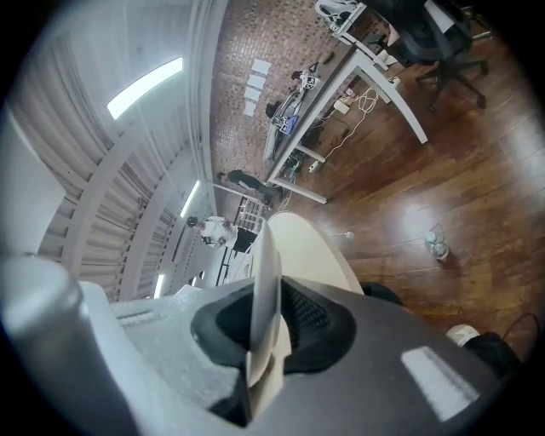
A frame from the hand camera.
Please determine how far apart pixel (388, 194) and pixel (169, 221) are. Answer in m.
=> 4.79
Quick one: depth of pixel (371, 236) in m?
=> 0.77
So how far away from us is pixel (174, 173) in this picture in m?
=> 2.55
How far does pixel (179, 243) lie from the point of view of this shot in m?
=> 3.80
